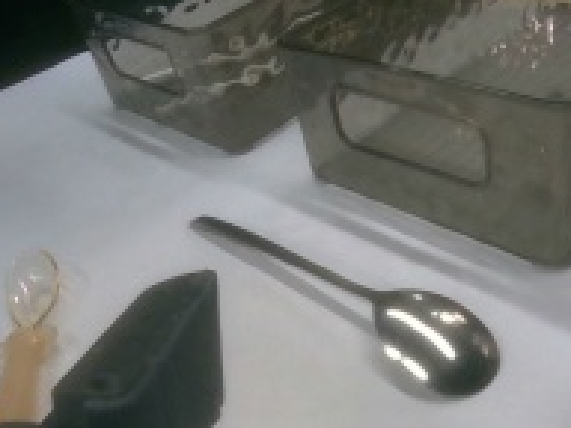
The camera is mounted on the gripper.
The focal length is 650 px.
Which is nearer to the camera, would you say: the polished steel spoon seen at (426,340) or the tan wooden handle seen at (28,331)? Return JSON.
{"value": "polished steel spoon"}
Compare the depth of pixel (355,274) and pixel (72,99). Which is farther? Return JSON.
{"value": "pixel (72,99)"}
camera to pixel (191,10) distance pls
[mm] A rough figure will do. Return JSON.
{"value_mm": 508}
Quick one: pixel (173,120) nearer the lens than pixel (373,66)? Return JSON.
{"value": false}
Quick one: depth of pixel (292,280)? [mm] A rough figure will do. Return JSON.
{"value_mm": 288}
